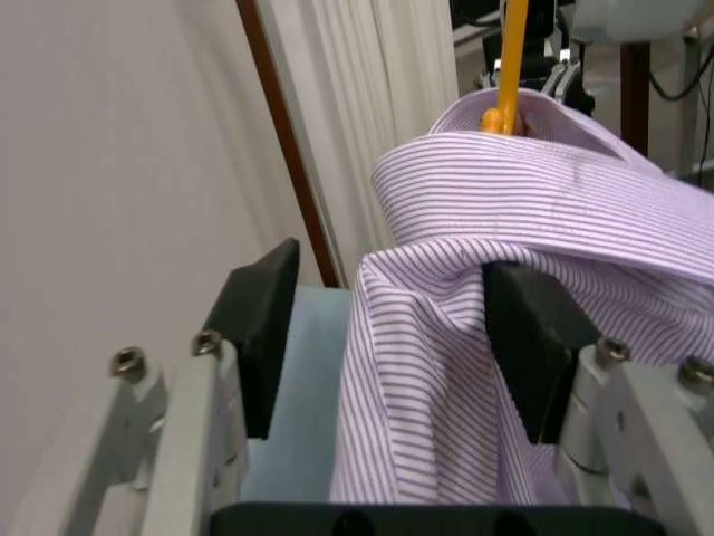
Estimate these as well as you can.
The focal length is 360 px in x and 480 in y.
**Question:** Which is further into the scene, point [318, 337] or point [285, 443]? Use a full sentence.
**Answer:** Measured from the camera, the farther of point [318, 337] and point [285, 443] is point [318, 337].

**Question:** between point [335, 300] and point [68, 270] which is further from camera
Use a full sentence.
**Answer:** Of point [335, 300] and point [68, 270], the more distant from the viewpoint is point [335, 300].

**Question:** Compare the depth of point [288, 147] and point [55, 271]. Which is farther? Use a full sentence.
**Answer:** Given point [288, 147] and point [55, 271], the farther one from the lens is point [288, 147].

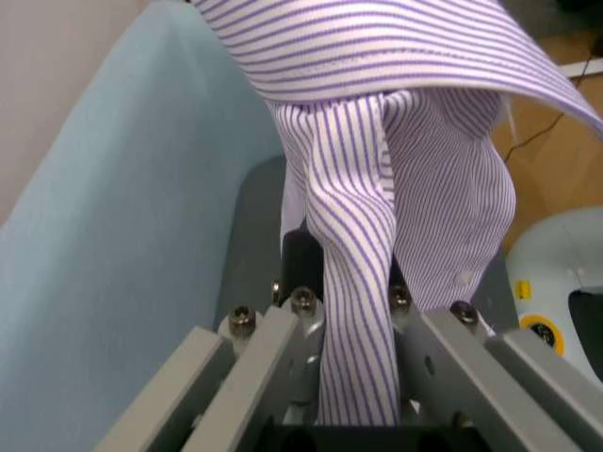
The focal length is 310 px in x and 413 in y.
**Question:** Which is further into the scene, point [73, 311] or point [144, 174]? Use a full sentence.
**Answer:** Measured from the camera, the farther of point [73, 311] and point [144, 174] is point [144, 174].

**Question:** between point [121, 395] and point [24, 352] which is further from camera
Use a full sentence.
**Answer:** Of point [121, 395] and point [24, 352], the more distant from the viewpoint is point [121, 395].

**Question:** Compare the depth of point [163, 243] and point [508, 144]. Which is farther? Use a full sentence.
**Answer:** Given point [163, 243] and point [508, 144], the farther one from the lens is point [508, 144].

